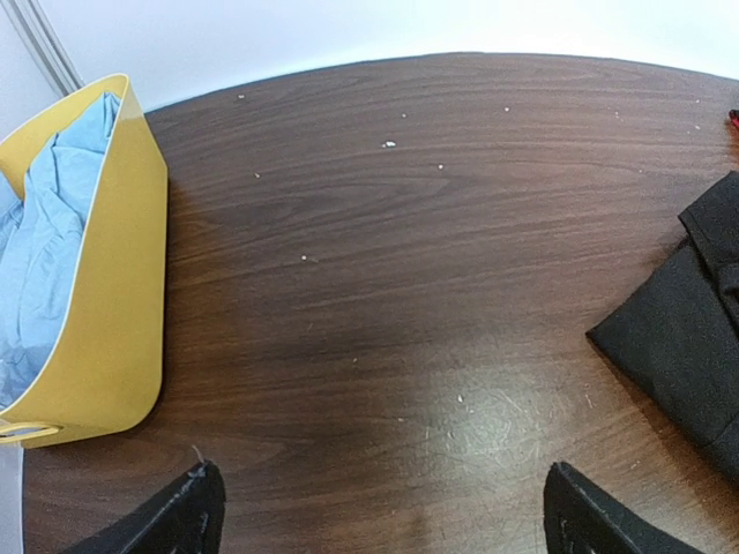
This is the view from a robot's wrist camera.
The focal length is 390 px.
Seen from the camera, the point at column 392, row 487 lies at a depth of 20.8 centimetres.
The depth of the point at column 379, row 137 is 35.1 centimetres.
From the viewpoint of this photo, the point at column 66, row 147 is 27.6 centimetres away.
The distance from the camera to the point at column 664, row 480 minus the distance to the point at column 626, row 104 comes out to -18.8 centimetres.
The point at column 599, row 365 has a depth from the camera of 23.3 centimetres.
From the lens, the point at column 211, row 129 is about 38.6 centimetres away.
